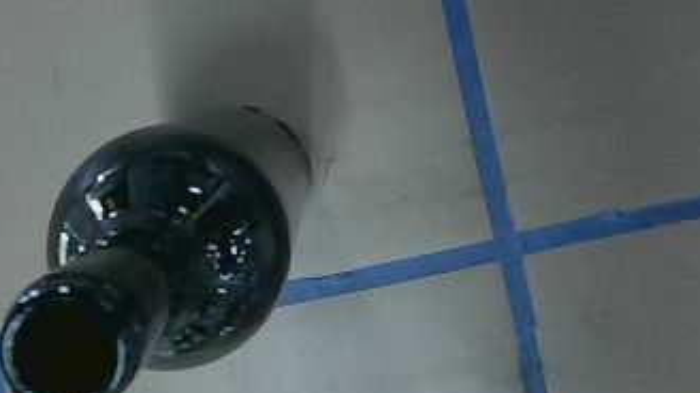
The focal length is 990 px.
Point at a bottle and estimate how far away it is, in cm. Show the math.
Position in the image: (169, 227)
Endpoints: (51, 218), (267, 311)
Apparent span = sqrt((267 - 51)^2 + (311 - 218)^2) = 235 px
True span ≈ 6.8 cm
Depth = focal length * true span / apparent span = 990 * 6.8 / 235 = 28.6 cm
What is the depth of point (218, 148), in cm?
29.2
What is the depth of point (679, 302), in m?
0.43
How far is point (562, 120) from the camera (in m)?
0.43
